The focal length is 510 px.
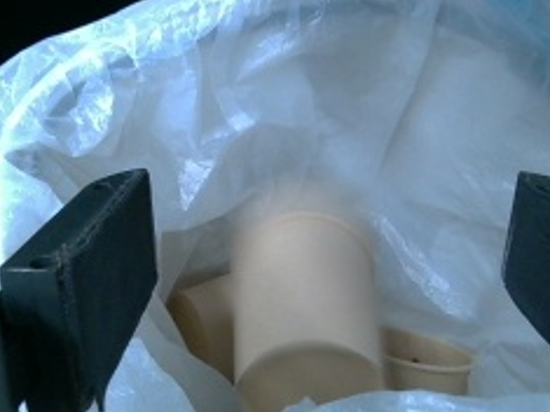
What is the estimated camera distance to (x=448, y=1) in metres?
0.208

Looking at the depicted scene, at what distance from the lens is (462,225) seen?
245 mm

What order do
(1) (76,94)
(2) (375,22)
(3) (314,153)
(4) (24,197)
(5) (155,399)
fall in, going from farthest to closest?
(3) (314,153), (2) (375,22), (1) (76,94), (4) (24,197), (5) (155,399)

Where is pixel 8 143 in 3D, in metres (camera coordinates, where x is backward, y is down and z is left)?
(-0.157, -0.019, 0.082)

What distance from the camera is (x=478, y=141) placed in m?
0.219

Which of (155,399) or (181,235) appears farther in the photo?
(181,235)

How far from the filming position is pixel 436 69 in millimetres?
226

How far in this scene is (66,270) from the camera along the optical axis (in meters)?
0.070

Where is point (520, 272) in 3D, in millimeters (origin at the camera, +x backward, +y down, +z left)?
(-97, 13, -47)

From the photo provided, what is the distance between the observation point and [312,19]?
0.217m

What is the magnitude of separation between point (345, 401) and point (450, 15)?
6.67 inches

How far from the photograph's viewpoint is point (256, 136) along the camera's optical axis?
9.03 inches

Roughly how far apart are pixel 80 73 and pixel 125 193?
11.0 cm

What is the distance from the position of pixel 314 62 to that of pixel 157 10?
0.072m

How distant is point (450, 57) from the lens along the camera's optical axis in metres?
0.219

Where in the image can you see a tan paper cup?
(303, 305)

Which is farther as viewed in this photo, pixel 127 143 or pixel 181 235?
pixel 181 235

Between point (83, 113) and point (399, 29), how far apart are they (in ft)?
0.456
